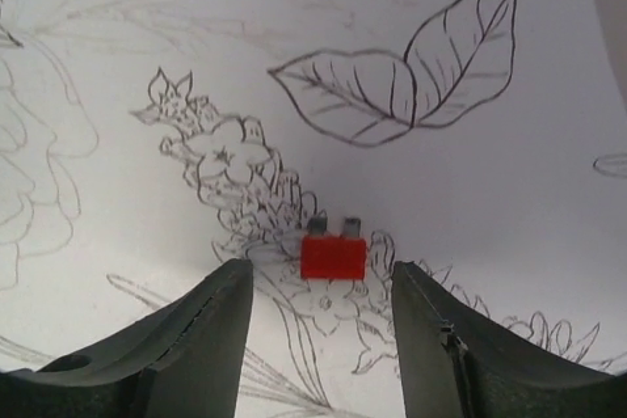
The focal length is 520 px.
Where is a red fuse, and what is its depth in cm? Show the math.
Location: (332, 257)
Opposite edges: (302, 248), (366, 248)
Size in the image = 366 − 302 = 64 px
Actual size ≈ 1.9 cm
Distance from the camera = focal length × actual size ÷ size in the image = 520 × 1.9 ÷ 64 = 15.4 cm
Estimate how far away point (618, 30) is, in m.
0.137
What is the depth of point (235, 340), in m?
0.122
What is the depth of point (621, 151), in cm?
15.0
